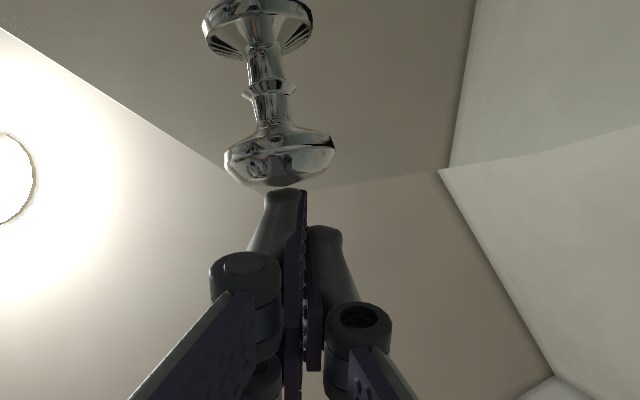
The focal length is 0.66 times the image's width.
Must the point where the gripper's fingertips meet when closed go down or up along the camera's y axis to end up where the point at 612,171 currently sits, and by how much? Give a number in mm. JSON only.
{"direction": "up", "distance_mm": 72}

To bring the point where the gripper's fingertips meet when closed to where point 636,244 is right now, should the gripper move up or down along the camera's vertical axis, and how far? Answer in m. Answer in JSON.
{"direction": "down", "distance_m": 0.060}

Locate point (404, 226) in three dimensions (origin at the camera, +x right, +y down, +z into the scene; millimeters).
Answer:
(305, 96, 1531)

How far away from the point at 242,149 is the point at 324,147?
2.3cm

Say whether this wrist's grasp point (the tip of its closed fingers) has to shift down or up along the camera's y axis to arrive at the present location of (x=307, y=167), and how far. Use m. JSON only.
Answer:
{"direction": "up", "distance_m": 0.032}

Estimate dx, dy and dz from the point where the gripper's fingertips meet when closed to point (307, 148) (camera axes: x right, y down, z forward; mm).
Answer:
(2, -37, -14)

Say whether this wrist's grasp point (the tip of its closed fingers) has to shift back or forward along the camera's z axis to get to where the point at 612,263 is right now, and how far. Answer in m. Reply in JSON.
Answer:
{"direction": "forward", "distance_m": 0.750}

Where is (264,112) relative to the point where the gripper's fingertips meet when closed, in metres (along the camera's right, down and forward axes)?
(-0.012, -0.049, -0.004)

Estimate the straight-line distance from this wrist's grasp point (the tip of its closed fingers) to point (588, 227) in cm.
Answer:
95.1

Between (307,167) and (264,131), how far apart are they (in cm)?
1.6

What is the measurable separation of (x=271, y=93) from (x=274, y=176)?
0.026 m

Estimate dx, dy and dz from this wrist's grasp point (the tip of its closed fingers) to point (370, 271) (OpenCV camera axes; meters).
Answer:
(0.186, 0.233, 1.388)

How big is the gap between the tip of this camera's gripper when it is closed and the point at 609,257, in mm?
967

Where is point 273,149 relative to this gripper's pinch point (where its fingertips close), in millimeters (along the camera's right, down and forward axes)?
(-7, -36, -16)

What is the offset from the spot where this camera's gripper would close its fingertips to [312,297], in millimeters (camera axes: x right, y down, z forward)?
(3, 1, -28)

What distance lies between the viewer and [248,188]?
4.975 ft

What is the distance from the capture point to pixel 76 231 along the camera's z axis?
4.874 ft

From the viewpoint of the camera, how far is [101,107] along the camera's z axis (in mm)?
1510

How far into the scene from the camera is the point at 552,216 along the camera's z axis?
0.998 meters

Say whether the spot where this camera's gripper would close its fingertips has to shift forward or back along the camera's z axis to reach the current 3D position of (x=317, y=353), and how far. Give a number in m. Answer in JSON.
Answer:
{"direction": "back", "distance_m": 0.029}
